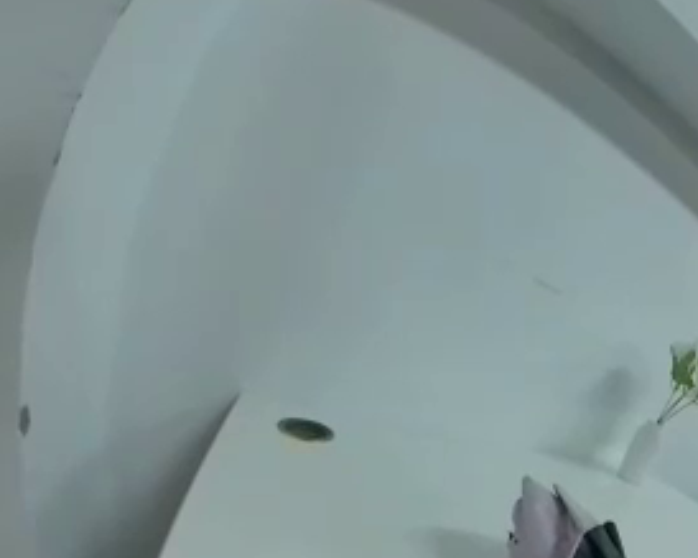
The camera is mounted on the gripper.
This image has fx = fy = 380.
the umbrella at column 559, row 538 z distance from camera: 0.179 m
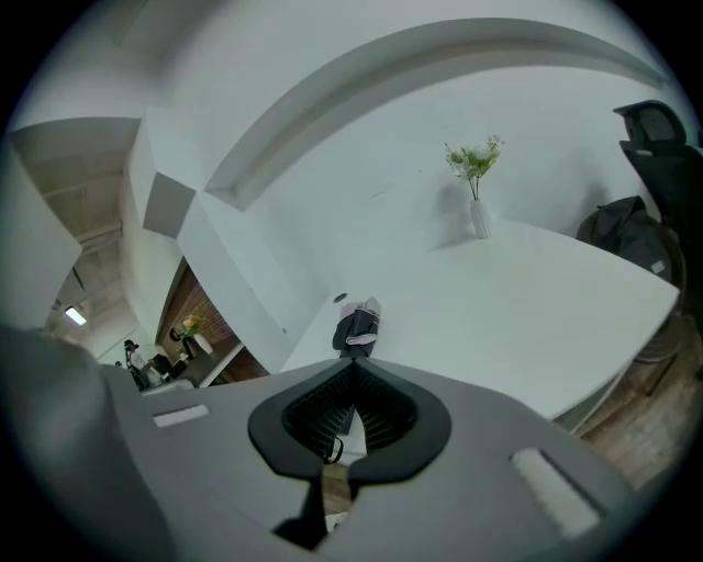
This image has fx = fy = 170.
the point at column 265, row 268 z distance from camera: 0.731 m
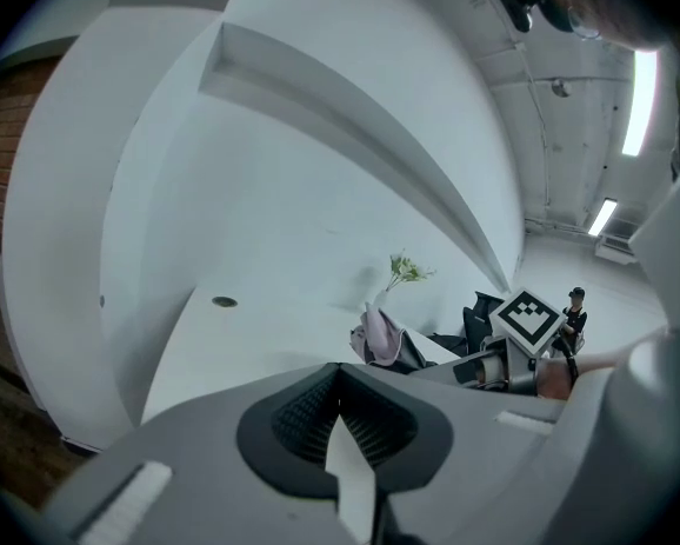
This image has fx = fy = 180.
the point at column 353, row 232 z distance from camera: 0.695 m
